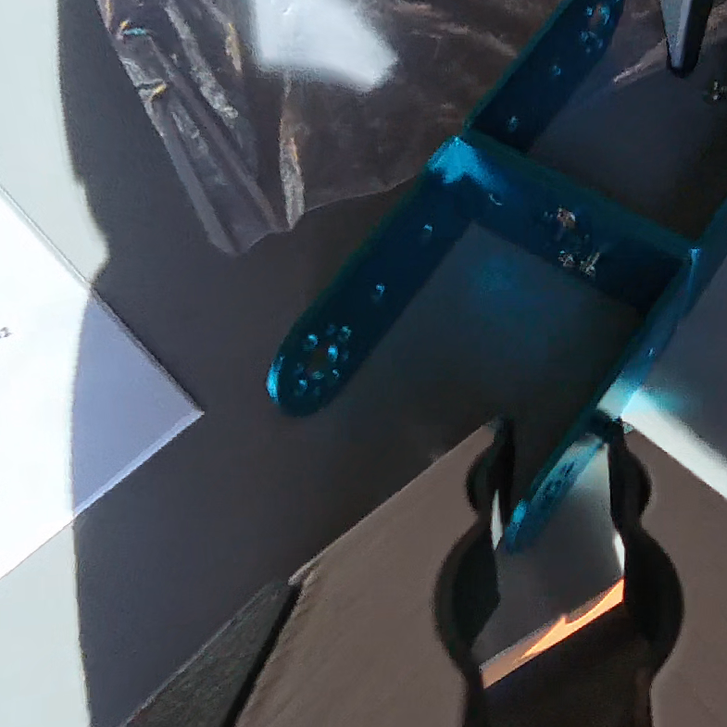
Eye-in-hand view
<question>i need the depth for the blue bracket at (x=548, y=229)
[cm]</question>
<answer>~16.2 centimetres</answer>
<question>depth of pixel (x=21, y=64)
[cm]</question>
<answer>~23.5 centimetres</answer>
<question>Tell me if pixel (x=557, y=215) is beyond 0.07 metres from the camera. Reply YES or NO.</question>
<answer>YES</answer>
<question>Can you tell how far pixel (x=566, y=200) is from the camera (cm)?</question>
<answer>~15.0 centimetres</answer>
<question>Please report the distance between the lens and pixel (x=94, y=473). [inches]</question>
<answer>~6.9 inches</answer>
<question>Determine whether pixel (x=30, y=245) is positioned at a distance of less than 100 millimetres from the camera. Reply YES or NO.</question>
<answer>NO</answer>
